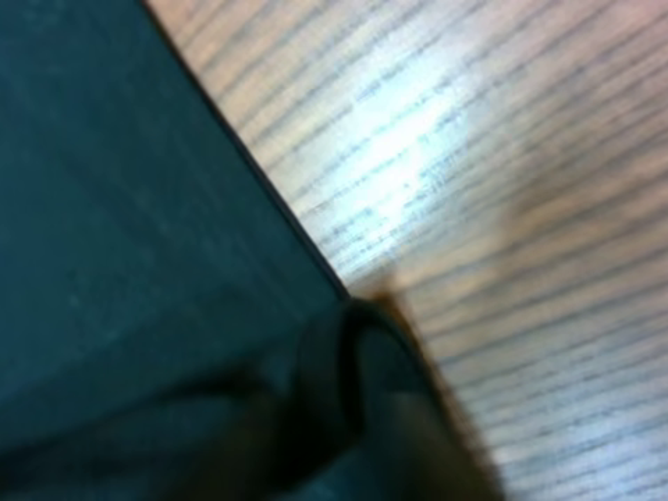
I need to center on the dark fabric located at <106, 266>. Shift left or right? left
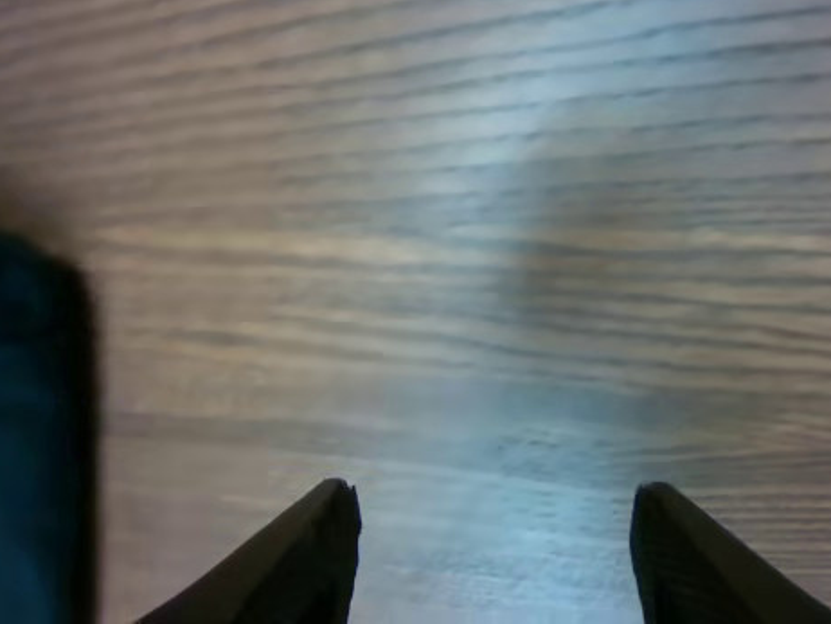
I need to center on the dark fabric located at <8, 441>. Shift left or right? left
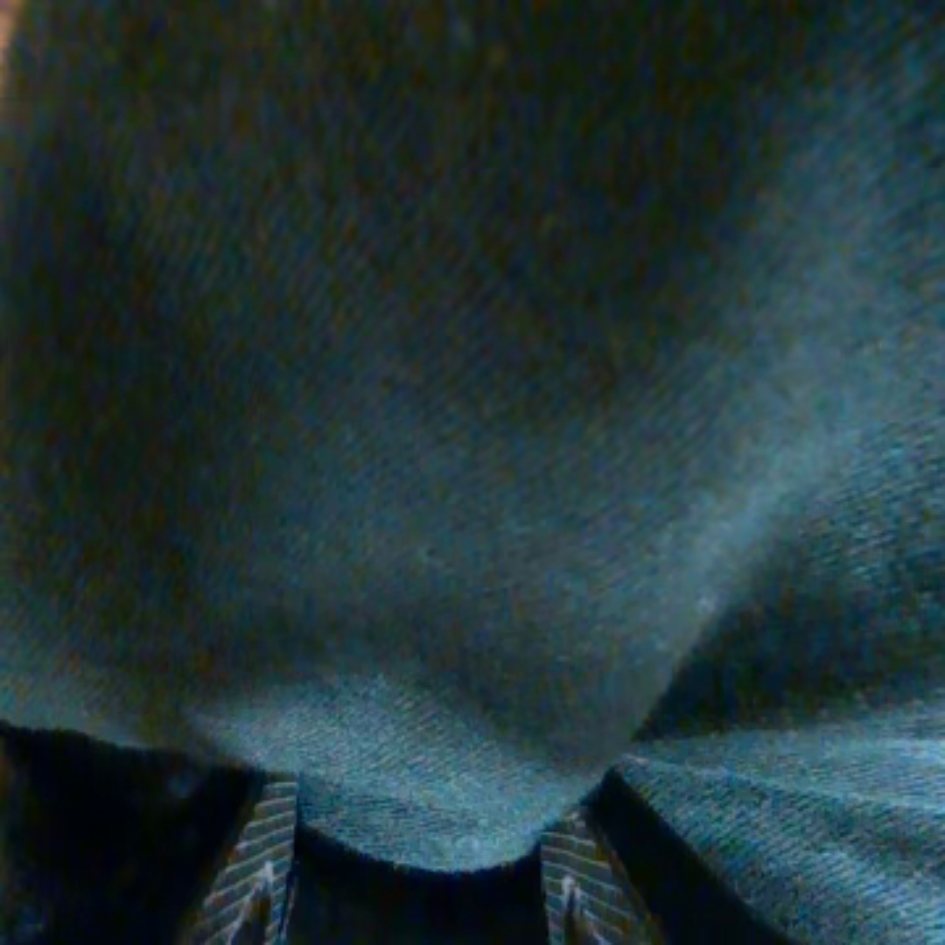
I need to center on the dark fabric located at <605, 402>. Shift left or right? right
